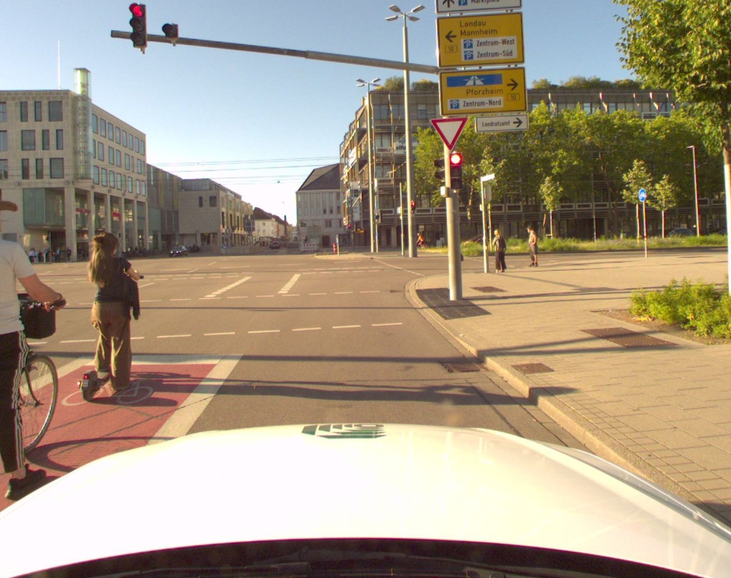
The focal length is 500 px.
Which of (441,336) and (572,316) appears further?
(572,316)

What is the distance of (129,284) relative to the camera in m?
4.98

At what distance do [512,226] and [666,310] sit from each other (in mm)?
70085

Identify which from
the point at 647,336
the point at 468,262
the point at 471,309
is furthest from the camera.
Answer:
the point at 468,262

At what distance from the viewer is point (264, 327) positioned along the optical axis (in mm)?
8467

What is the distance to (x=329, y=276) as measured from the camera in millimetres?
18892

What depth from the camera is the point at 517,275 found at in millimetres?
16880

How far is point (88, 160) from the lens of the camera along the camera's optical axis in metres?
59.4

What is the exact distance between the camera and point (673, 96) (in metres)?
7.46

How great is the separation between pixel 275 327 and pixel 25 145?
6592 cm

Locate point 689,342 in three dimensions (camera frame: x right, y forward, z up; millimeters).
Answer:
(3889, 6406, -612)

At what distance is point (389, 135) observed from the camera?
6576 centimetres

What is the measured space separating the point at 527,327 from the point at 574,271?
10608mm

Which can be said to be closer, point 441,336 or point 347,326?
point 441,336

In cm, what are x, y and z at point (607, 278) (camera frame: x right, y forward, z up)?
(673, 1452, 32)

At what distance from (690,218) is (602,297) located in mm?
75077

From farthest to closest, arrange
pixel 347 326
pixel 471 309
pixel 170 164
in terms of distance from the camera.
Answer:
pixel 170 164 → pixel 471 309 → pixel 347 326

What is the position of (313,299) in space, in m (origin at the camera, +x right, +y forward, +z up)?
(-1.29, 12.05, -0.23)

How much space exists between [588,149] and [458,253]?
124ft

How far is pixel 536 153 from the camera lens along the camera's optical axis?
5747cm

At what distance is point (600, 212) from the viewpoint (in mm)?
69627

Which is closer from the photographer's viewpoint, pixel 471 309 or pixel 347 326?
pixel 347 326

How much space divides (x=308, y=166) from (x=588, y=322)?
102ft
